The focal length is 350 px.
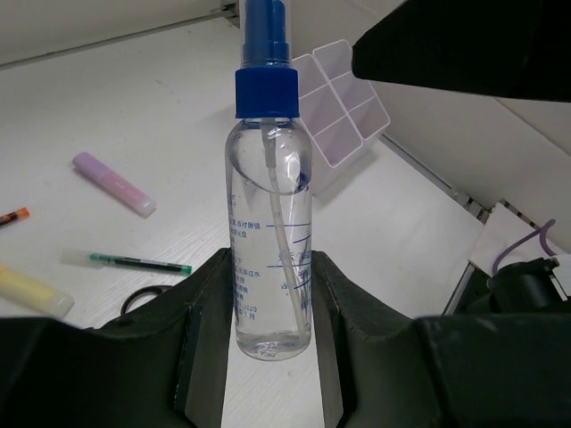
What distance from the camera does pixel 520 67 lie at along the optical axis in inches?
5.45

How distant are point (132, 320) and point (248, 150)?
0.206 ft

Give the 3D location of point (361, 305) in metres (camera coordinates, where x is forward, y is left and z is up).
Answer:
(0.086, -0.018, -0.021)

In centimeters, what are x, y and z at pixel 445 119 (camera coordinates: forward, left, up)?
(67.9, -30.9, 19.4)

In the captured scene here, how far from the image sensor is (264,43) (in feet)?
0.36

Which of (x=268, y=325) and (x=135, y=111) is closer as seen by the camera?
(x=268, y=325)

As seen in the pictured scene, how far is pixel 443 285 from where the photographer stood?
1.737 feet

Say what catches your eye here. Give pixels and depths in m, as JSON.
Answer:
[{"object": "upright bottle", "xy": [268, 214], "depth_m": 0.117}]

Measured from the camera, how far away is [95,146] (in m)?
0.47

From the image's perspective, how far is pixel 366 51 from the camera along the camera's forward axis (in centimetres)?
12.3

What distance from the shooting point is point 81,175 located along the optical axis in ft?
1.46

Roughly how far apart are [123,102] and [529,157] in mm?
701

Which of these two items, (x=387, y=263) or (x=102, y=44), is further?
(x=102, y=44)

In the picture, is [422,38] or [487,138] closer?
[422,38]

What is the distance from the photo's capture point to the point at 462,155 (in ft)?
2.27

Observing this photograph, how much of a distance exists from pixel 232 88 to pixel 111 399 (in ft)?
2.11

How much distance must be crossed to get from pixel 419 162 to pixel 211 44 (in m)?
0.48

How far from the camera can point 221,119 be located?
0.58 m
